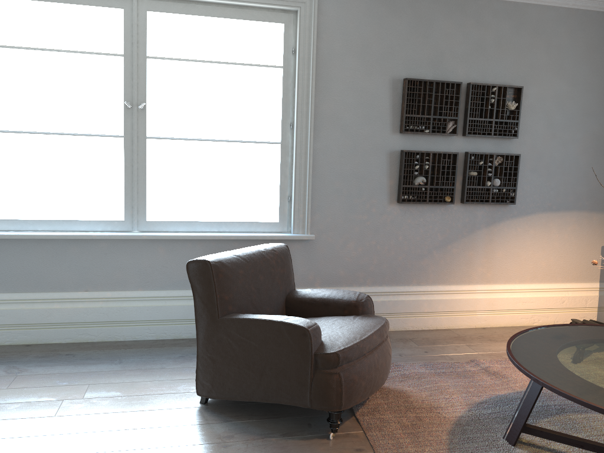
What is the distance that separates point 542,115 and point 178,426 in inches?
144

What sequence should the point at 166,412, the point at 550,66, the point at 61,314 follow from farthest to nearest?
the point at 550,66, the point at 61,314, the point at 166,412

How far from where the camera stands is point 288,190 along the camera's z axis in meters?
3.98

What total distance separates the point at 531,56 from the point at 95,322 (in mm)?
3953

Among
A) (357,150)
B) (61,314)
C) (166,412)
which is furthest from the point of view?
(357,150)

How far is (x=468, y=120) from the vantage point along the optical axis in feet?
13.5

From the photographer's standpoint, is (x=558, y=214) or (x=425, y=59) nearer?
(x=425, y=59)

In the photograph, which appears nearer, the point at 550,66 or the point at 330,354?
the point at 330,354

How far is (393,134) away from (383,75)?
454 millimetres

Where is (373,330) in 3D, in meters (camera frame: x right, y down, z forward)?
(0.37, 0.56, 2.73)

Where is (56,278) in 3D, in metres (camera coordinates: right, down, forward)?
(-1.72, 0.38, 3.66)

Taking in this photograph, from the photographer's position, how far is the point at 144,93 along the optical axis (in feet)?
12.1

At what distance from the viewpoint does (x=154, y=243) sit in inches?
149

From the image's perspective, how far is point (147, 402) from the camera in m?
2.80

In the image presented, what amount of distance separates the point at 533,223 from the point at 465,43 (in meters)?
1.60

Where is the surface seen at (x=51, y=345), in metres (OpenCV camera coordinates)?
(-1.73, 0.85, 3.61)

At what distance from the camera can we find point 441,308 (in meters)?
4.27

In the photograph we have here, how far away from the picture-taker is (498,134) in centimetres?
425

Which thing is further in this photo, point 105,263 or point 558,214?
point 558,214

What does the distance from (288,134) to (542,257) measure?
7.95 ft

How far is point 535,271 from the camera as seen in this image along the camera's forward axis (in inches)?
176

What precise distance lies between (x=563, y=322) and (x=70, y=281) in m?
4.02

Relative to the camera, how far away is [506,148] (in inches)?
169
